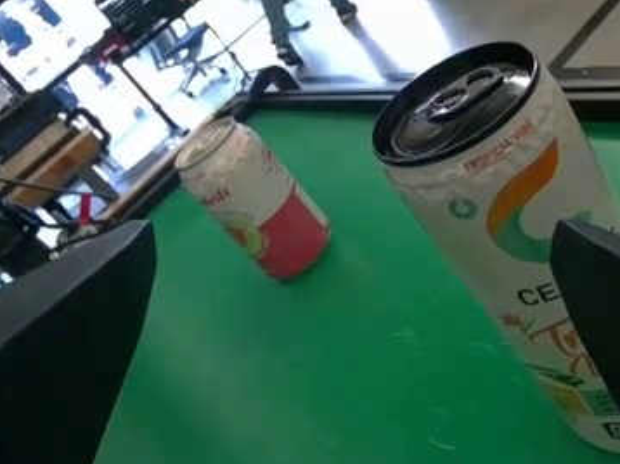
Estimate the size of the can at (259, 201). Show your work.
Actual size ≈ 13.4 cm
Opposite edges: (196, 133), (315, 262)
Size in the image = sqrt((315 - 196)^2 + (262 - 133)^2) = 176 px
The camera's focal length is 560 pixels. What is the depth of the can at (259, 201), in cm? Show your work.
Distance = focal length * actual size / size in the image = 560 * 13.4 / 176 = 42.6 cm
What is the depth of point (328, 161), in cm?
57.3
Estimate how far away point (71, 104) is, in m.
3.317
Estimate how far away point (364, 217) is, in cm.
46.1
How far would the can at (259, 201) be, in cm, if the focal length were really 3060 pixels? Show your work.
Distance = focal length * actual size / size in the image = 3060 * 13.4 / 176 = 233.0 cm
